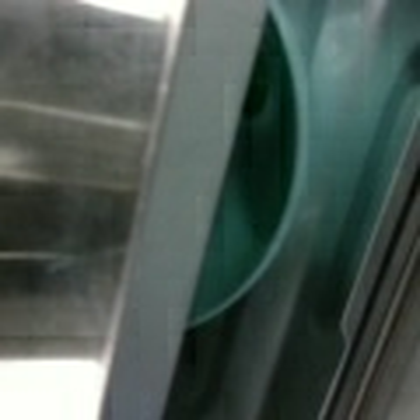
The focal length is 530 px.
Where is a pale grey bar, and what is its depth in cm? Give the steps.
Pixel: (176, 229)
Opposite edges: (144, 200), (212, 216)
Size in pixels = sqrt((212 - 144)**2 + (216 - 200)**2) = 70 px
Real size ~ 1.1 cm
Distance = focal length * real size / size in pixels = 530 * 1.1 / 70 = 8.3 cm
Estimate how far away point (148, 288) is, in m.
0.093
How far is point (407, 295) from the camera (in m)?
0.235
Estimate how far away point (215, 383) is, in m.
0.222
